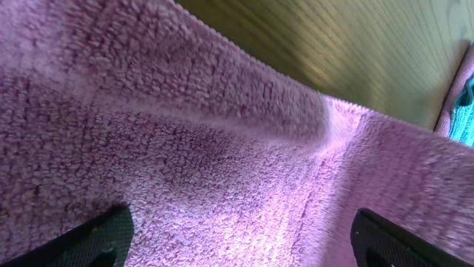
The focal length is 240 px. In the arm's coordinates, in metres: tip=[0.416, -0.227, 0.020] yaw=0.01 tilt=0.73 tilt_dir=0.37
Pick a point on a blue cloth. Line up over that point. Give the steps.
Blue cloth: pixel (461, 130)
Where the gripper would land: (206, 198)
Error right in the picture ≈ 0.420 m
Error up in the picture ≈ -0.013 m (measured parallel to the ground, though from here the point appears above the landing spot)
Picture right, in the arm's axes = (cos(yaw), sin(yaw)) = (cos(0.01), sin(0.01)) = (1.000, 0.010)
Picture up, in the arm's axes = (-sin(yaw), cos(yaw)) = (-0.010, 1.000)
Move = error right · picture right + error up · picture up = 0.420 · (1.000, 0.010) + (-0.013) · (-0.010, 1.000) = (0.420, -0.009) m
New position = tip + move = (0.416, -0.227) + (0.420, -0.009) = (0.836, -0.236) m
Distance to move = √(0.420² + (-0.009)²) = 0.420 m
Lined up to begin with (within 0.02 m)? 0.420 ≥ 0.02, so no
